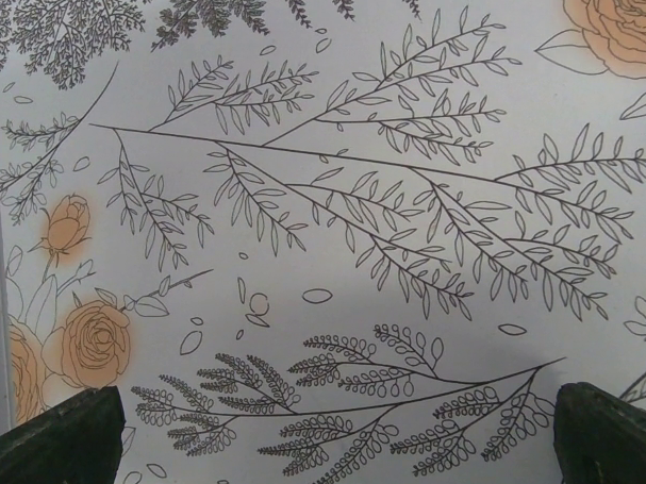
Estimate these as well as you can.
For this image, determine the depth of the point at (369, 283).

11.4 centimeters.

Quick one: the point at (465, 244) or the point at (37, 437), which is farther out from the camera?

The point at (465, 244).

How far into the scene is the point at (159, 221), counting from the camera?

13.7 centimeters.

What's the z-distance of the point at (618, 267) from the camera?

9.7 centimeters.

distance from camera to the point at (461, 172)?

11.1 centimeters.

